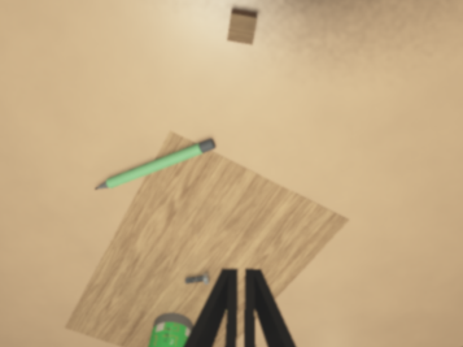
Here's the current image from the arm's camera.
How far must you still advance to be level with the cube?
(A) 10.5 inches
(B) 7.0 inches
(C) 3.2 inches
(D) 4.7 inches
=> A
Under 8 inches from my fingertips to the marker?
(A) Yes
(B) No
=> B
Along the approach direction, how far must the gripper still advance to reach the bolt?
(A) 22.5 inches
(B) 10.8 inches
(C) 5.2 inches
(D) 2.5 inches
=> B
Can you confirm the bolt lies to the right of the end effector?
(A) No
(B) Yes
=> A
